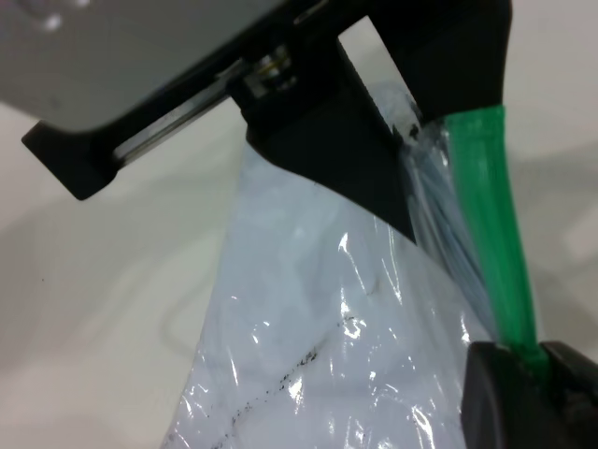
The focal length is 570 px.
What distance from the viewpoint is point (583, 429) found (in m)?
0.107

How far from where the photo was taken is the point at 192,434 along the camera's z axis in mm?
286

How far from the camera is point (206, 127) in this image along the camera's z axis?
363 millimetres

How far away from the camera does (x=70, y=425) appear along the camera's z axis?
1.057 feet

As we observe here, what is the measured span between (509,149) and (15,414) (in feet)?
1.034

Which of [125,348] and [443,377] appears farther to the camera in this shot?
[125,348]

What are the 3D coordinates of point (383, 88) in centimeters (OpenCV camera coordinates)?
(4.9, -7.7, 31.3)

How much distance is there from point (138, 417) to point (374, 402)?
0.131 m

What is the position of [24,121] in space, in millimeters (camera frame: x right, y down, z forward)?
(-212, -85, 453)

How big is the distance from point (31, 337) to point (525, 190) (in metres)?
0.301

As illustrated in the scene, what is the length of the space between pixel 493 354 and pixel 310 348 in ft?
0.541

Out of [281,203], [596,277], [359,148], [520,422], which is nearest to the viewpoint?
[520,422]

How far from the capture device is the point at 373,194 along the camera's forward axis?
140 mm

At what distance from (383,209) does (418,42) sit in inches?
1.68

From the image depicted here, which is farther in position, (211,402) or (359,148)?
(211,402)

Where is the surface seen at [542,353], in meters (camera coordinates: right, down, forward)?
(0.051, 0.025, 0.118)

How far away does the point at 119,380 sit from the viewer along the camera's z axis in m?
0.319

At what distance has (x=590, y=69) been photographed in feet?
0.879

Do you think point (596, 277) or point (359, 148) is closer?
point (359, 148)

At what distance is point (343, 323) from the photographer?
27.2 cm

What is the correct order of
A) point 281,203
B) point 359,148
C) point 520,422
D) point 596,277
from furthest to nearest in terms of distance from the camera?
point 281,203, point 596,277, point 359,148, point 520,422

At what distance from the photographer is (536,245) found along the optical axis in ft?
0.815

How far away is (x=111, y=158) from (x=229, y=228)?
17.6 cm
